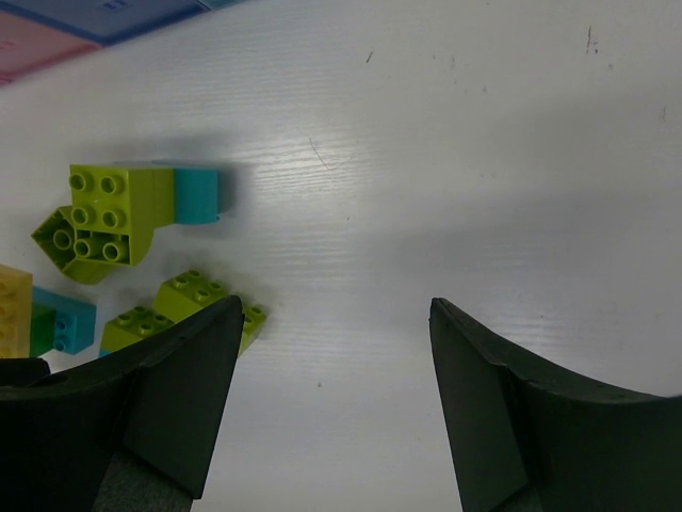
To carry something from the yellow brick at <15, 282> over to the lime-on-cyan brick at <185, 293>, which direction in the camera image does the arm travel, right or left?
Right

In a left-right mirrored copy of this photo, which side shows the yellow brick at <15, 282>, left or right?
Right

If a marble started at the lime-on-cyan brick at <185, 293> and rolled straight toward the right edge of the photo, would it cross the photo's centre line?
Yes

